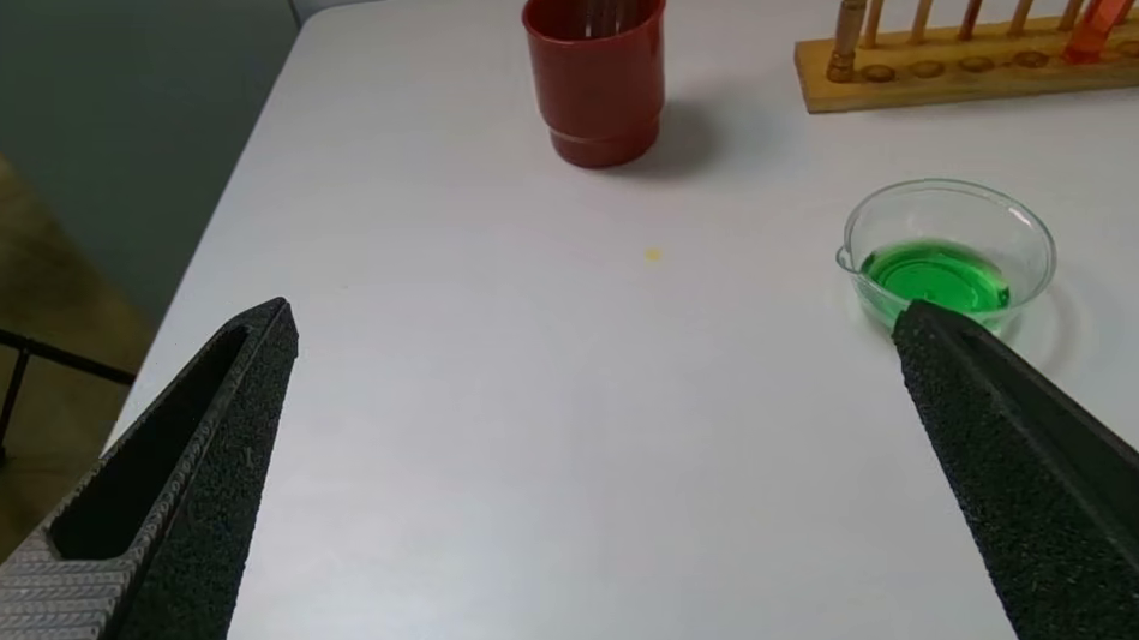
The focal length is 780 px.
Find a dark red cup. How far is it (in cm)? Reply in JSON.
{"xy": [595, 72], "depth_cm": 42.9}
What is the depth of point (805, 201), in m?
0.438
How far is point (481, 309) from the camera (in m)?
0.424
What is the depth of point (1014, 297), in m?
0.362
